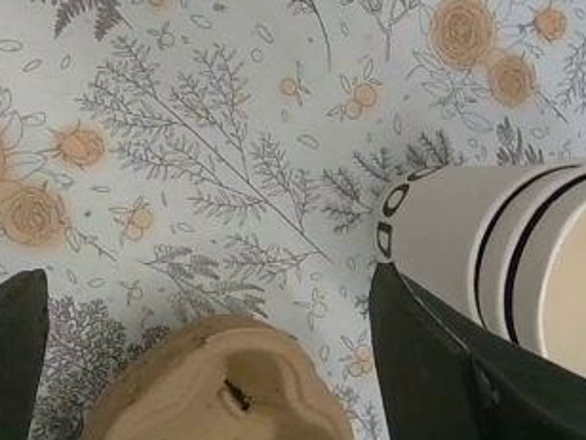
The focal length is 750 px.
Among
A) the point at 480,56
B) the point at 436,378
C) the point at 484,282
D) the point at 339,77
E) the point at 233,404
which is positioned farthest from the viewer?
the point at 480,56

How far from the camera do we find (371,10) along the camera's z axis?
0.383m

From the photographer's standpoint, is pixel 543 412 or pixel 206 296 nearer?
pixel 543 412

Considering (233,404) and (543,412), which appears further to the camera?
(233,404)

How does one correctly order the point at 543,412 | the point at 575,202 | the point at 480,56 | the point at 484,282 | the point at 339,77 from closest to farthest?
the point at 543,412
the point at 575,202
the point at 484,282
the point at 339,77
the point at 480,56

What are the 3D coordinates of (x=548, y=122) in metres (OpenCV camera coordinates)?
(0.142, -0.055, 0.433)

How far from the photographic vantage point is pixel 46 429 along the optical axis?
35.2 cm

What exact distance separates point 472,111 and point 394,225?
0.091 metres

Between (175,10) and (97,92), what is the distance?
53 mm

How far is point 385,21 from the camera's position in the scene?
1.268 feet

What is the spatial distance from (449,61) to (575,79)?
0.082 metres

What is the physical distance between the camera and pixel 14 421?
12.3 cm

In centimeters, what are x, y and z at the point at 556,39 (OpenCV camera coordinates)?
(14.5, -10.0, 42.6)

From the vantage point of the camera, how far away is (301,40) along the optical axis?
37.1 cm

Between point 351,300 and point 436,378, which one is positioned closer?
point 436,378

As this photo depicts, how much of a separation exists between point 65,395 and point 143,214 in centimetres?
9.5

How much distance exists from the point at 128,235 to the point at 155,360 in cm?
7.0

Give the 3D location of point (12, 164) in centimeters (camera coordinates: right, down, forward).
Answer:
(-12.7, -2.5, 32.8)

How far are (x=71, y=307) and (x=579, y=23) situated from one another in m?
0.316

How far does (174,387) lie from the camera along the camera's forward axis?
300mm

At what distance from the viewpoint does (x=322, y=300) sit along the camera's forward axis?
397 mm

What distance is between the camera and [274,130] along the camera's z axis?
0.373 m

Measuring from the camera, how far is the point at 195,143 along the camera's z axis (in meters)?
0.359
